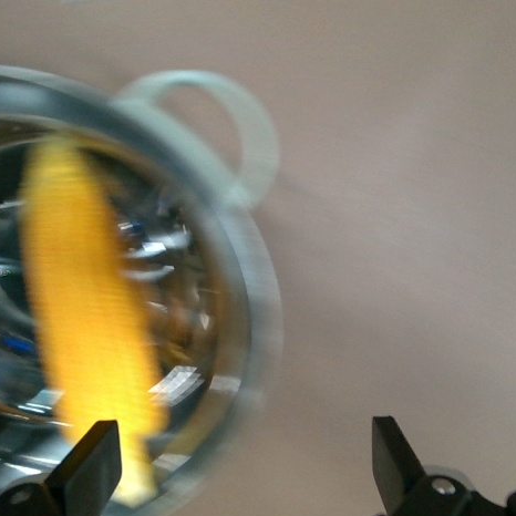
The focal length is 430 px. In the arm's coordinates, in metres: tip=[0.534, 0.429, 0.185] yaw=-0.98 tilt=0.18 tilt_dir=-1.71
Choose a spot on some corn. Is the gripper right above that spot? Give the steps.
Corn: at (100, 360)
Where the gripper would land: (229, 290)
Gap right in the image ≈ -0.084 m
Gap up in the image ≈ -0.021 m
Image right, in the arm's axes = (cos(yaw), sin(yaw)) = (cos(-0.98), sin(-0.98)) = (0.557, -0.830)
Image up, in the arm's axes = (-sin(yaw), cos(yaw)) = (0.830, 0.557)
Move = gap right * image right + gap up * image up = -0.084 * (0.557, -0.830) + (-0.021) * (0.830, 0.557) = (-0.064, 0.058) m
Target = tip + move = (0.534, 0.429) + (-0.064, 0.058) = (0.470, 0.487) m
Distance to move = sqrt((-0.064)^2 + 0.058^2) = 0.086 m
Lined up (within 0.02 m)? 0.086 >= 0.02, so no
